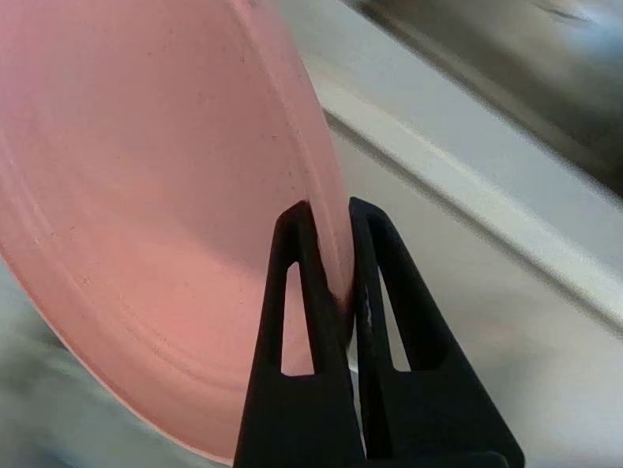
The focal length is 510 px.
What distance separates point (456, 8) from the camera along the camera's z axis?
0.870 meters

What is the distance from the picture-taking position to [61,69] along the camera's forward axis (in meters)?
0.180

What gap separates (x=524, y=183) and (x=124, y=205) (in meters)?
0.402

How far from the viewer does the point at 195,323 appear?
187mm

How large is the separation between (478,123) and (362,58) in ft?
0.427

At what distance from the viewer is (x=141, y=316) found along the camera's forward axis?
197 millimetres

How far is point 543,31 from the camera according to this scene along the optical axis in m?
0.831

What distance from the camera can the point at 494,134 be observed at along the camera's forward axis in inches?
20.07

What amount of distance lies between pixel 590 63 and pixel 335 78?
56.8 cm

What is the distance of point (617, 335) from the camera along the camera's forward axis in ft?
1.774

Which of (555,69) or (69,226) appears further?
(555,69)

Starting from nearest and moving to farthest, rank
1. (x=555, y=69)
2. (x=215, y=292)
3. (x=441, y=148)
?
(x=215, y=292) → (x=441, y=148) → (x=555, y=69)

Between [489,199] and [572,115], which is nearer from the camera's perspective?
[489,199]

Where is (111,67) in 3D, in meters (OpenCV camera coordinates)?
(-0.066, -0.055, 0.169)

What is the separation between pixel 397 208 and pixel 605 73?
0.504m

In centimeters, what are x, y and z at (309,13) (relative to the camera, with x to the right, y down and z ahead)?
(-0.3, -21.1, 49.7)

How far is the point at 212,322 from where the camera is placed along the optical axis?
0.183 m

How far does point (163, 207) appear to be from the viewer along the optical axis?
0.187 m

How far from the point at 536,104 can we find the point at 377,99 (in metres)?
0.541

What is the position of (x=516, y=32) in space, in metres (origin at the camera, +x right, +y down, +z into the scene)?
(0.333, -0.329, 0.850)

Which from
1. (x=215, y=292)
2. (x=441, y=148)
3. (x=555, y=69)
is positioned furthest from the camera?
(x=555, y=69)

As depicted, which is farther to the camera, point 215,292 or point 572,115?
point 572,115

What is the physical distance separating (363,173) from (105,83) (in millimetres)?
404
